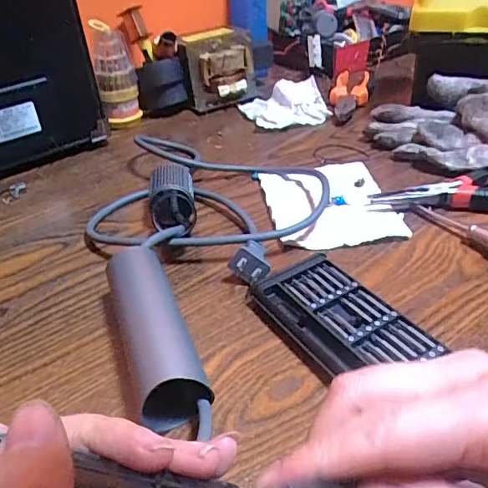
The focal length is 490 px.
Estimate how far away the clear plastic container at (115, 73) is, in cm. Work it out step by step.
Edges: (97, 19), (122, 127)
Real span ≈ 12.4 cm
Apparent span = √((122 - 97)² + (127 - 19)²) = 111 px
Depth = focal length · real span / apparent span = 490 · 12.4 / 111 = 54.7 cm
